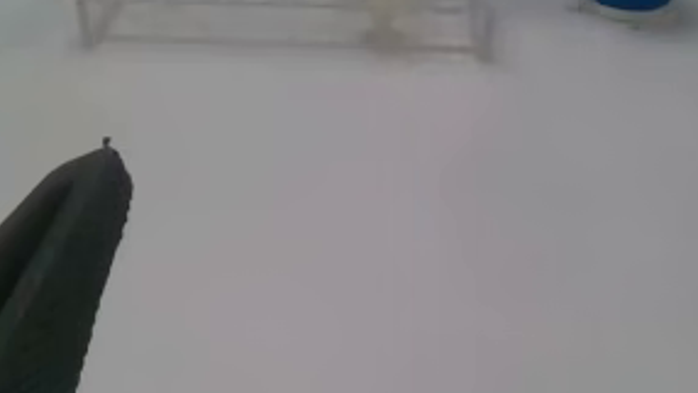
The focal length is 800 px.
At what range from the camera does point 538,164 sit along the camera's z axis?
380mm

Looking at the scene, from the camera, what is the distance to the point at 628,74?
1.466 ft

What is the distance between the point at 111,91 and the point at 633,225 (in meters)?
0.27

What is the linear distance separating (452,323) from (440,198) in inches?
2.93

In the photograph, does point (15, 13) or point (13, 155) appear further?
point (15, 13)

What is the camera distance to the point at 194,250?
0.33 metres

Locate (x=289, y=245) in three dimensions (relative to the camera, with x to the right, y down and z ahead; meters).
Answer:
(-0.025, 0.021, 0.334)

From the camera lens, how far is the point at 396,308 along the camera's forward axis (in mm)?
307

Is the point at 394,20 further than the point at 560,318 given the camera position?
Yes

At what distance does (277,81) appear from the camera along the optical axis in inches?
17.16

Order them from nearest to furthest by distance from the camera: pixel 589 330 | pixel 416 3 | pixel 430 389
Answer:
pixel 430 389, pixel 589 330, pixel 416 3

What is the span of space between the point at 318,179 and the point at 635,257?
0.472 ft

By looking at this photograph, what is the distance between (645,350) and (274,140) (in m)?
0.20

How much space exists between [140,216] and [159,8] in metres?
0.19

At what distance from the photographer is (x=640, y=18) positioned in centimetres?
50.0

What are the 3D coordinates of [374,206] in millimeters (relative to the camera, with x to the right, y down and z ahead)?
(12, 5, 355)

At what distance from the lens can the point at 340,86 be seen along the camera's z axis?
43.2cm

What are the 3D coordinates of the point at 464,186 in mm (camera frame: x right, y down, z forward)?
(54, -4, 367)

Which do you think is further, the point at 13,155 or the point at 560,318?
the point at 13,155

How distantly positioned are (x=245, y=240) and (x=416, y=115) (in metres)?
0.12

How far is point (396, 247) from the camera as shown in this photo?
1.094 ft

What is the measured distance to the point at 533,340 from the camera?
29.6 cm

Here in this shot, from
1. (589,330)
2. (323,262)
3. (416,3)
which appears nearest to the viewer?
(589,330)
